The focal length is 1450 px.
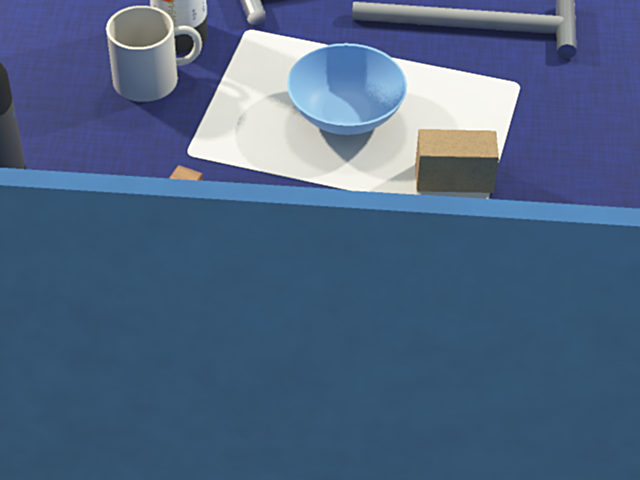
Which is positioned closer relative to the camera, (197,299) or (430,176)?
(197,299)

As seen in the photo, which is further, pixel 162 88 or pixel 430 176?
pixel 162 88

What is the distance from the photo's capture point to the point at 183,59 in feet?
6.466

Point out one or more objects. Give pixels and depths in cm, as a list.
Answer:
- mug (149, 63): 190.5 cm
- hammer (480, 20): 204.5 cm

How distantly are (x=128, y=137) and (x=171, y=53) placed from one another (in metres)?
0.126

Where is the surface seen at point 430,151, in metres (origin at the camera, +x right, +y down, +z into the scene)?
(0.137, -0.110, 1.806)

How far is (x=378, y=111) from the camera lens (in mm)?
1937

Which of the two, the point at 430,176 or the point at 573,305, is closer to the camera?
the point at 573,305

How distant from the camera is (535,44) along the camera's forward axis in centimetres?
204.3

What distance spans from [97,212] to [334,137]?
2.340 feet

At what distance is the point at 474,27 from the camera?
2053 millimetres

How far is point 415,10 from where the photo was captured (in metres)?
2.049

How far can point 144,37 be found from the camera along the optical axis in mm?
1979

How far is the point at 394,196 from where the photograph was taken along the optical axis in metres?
1.220

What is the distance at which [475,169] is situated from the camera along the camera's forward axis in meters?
1.817

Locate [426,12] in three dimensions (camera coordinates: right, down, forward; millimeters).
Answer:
(150, -320, 2048)

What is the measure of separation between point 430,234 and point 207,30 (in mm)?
895

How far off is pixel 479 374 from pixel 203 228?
312 mm
